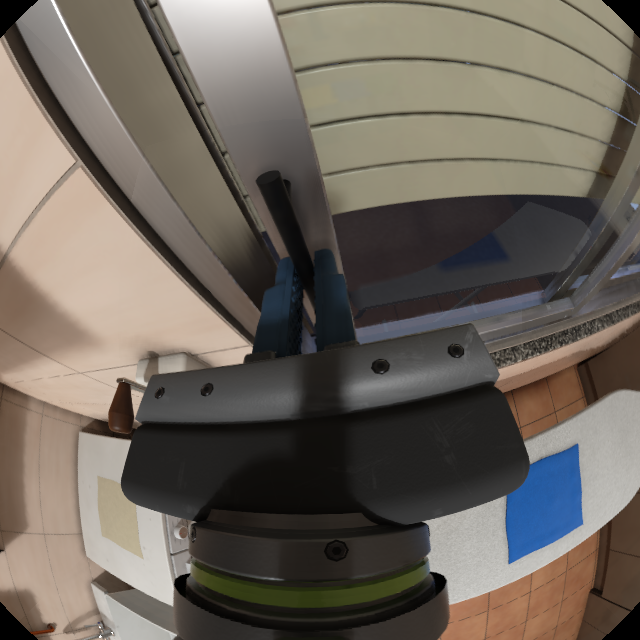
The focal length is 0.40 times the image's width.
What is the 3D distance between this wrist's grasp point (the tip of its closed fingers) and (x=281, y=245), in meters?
0.02

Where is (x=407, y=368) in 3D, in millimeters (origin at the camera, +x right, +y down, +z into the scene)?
(22, 12, 61)

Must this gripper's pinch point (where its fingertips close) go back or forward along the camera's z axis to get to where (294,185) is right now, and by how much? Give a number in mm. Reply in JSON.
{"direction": "back", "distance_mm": 33}

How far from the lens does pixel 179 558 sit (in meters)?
0.47

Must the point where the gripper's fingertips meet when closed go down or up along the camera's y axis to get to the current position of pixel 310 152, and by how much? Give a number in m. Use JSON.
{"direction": "up", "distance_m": 0.047}

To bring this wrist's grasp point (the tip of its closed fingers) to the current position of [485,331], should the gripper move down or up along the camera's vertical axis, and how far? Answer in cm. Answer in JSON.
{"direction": "down", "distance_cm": 4.9}

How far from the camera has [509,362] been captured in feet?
1.17

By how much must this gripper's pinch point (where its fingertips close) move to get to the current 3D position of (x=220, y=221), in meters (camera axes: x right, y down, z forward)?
(-0.062, -0.036, 0.009)

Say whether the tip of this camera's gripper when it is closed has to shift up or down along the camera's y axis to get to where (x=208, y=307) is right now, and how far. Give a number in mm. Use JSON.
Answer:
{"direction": "down", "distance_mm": 22}

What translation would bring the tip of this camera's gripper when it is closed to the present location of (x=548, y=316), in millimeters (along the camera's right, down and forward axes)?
(394, 26, 163)

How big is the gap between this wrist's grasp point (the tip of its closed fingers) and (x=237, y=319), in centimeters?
9.8

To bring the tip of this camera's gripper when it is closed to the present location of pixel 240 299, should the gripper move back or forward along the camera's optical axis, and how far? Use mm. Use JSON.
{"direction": "forward", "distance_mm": 41}

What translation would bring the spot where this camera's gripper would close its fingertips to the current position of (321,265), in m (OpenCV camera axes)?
(0.007, 0.004, -0.022)

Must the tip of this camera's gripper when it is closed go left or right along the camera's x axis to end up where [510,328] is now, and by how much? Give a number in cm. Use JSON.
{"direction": "right", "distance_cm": 31.0}

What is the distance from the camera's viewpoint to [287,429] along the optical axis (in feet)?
0.18

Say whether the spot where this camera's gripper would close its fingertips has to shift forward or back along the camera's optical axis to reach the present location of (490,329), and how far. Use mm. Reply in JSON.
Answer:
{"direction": "forward", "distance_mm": 178}

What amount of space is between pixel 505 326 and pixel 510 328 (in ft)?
0.06

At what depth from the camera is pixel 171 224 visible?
12.0 centimetres

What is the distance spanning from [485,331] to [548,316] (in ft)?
0.47
